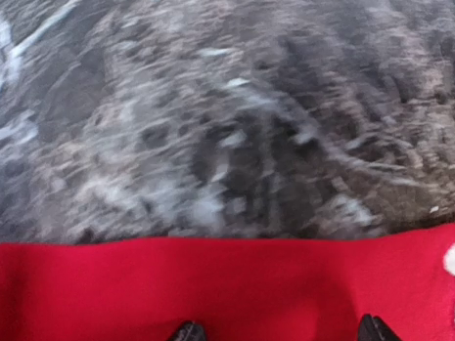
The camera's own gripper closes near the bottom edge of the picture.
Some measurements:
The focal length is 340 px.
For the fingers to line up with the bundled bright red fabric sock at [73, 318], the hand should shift 6.6 centimetres to the left.
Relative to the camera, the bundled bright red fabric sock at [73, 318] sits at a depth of 8.6 centimetres.
